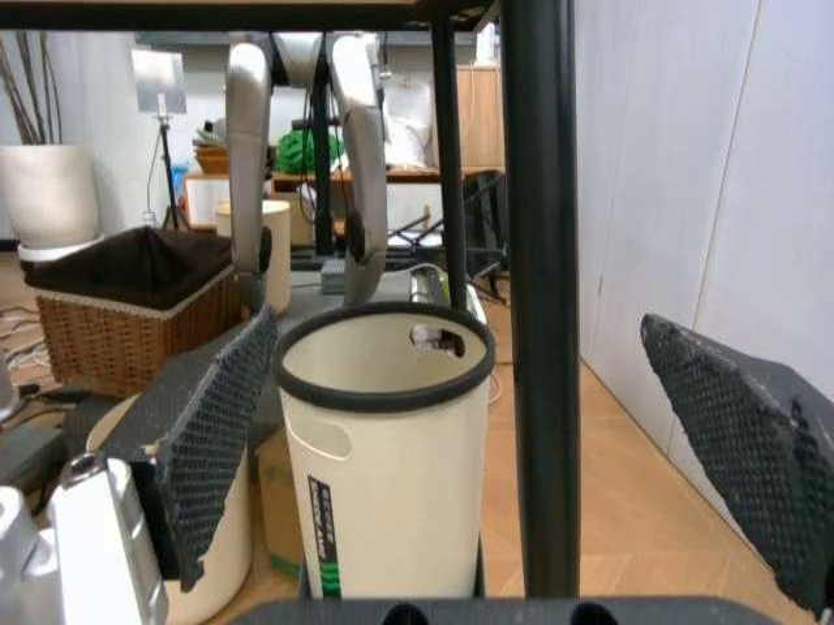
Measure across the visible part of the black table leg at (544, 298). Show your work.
Real span ~ 4.5 cm
Endpoints: (513, 299), (577, 297)
Span in the image = sqrt((577 - 513)**2 + (299 - 297)**2) = 64 px
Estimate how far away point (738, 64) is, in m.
0.824
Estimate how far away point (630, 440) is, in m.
1.087
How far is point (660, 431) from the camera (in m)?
1.056
